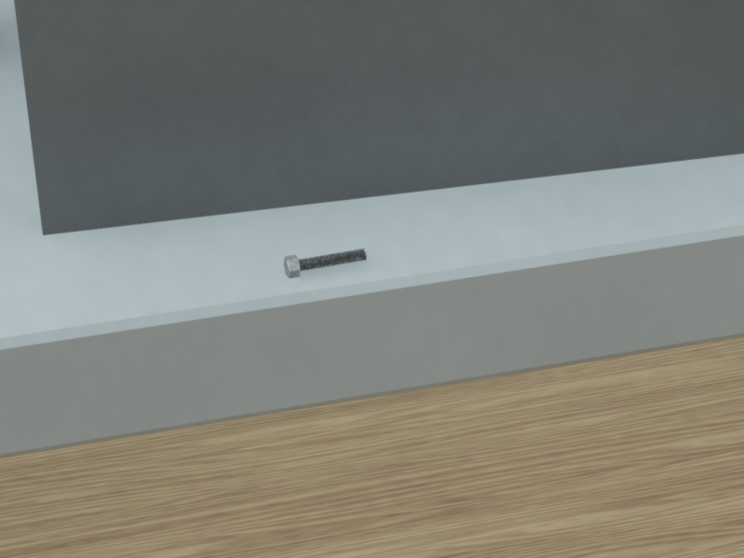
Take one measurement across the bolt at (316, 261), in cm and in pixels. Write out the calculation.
Physical size: about 2.0 cm
Endpoints: (285, 267), (365, 254)
Apparent size = sqrt((365 - 285)^2 + (267 - 254)^2) = 81 px
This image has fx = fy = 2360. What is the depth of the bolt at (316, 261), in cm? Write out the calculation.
Distance = focal length * physical size / apparent size = 2360 * 2.0 / 81 = 58.3 cm
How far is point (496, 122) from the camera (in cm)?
60.8
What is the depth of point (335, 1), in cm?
59.0
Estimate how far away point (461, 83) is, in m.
0.603
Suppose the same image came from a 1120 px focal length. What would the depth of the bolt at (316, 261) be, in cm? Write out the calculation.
Distance = focal length * physical size / apparent size = 1120 * 2.0 / 81 = 27.7 cm
